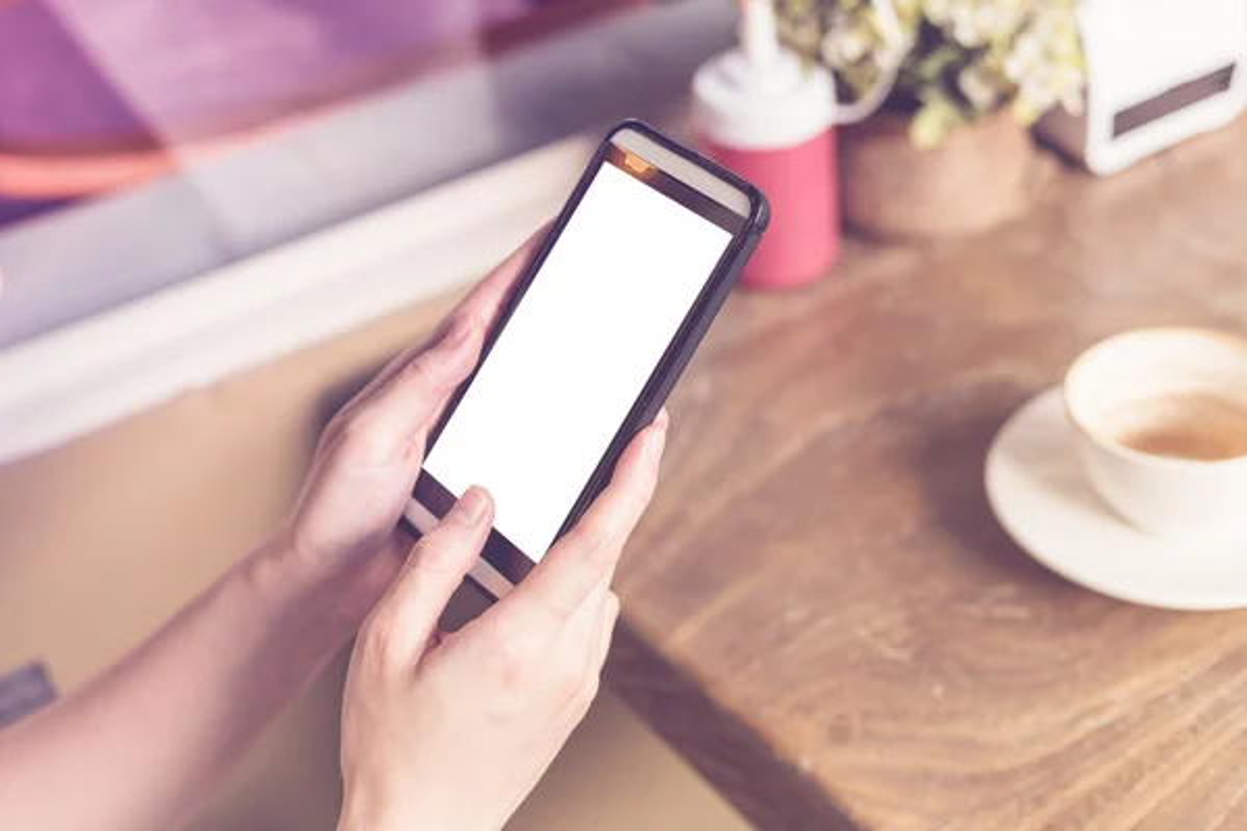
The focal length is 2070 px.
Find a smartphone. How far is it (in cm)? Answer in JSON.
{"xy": [589, 341], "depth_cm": 65.6}
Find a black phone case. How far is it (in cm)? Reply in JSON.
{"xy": [686, 327], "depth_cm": 63.2}
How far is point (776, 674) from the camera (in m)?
0.67
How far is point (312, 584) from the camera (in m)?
0.69
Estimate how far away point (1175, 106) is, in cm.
88.3
